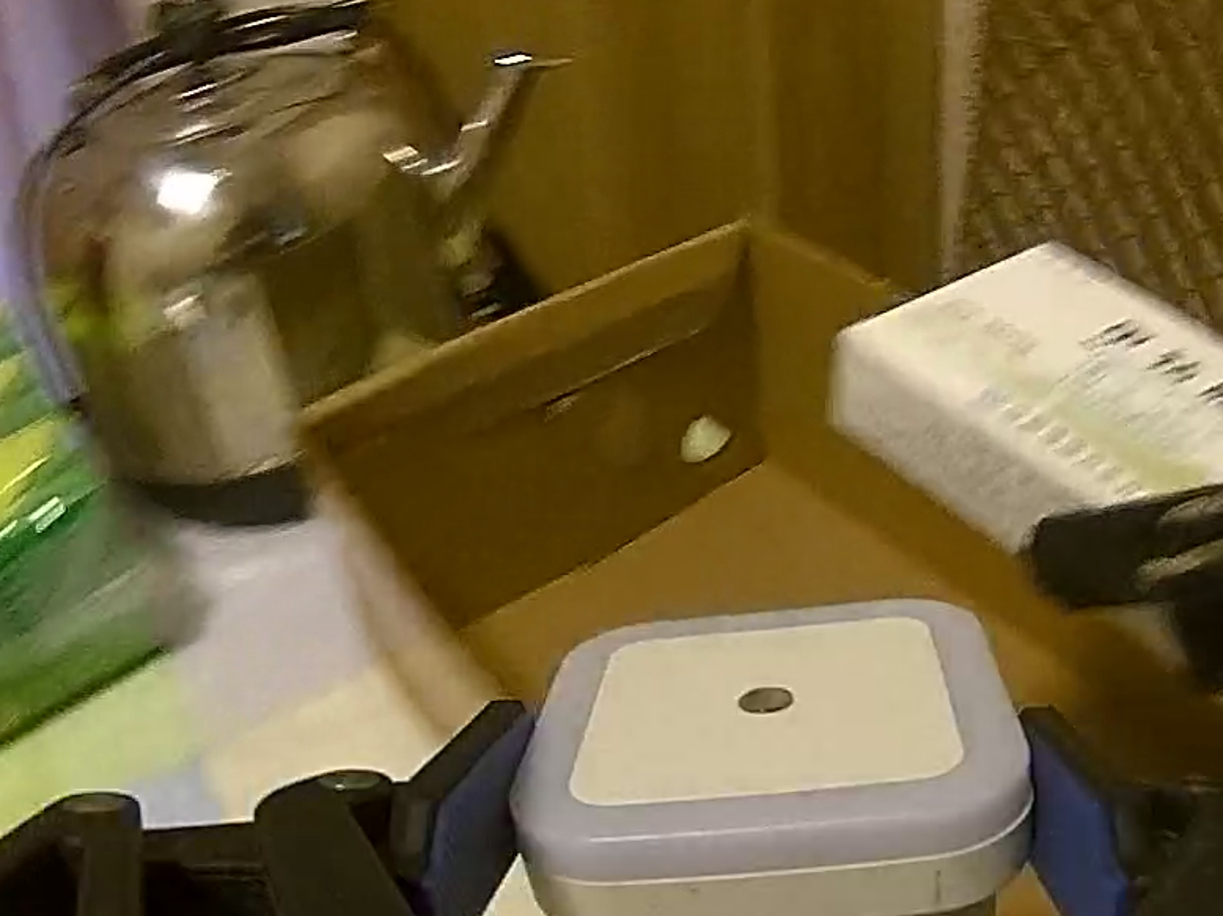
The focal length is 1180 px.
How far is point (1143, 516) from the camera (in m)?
0.183
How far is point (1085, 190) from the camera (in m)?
0.851
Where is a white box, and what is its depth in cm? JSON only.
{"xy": [1030, 390], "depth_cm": 23.4}
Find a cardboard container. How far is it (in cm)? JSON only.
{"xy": [628, 454], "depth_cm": 50.3}
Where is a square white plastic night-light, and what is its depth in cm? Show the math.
Pixel: (802, 794)
Opposite edges: (518, 822), (1028, 773)
Size in the image = √((1028 - 518)² + (822 - 773)²) = 512 px
Real size ≈ 5.5 cm
Distance = focal length × real size / size in the image = 1180 × 5.5 / 512 = 12.7 cm
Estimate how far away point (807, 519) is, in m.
0.532
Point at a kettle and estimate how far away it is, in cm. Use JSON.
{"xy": [252, 212], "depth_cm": 50.3}
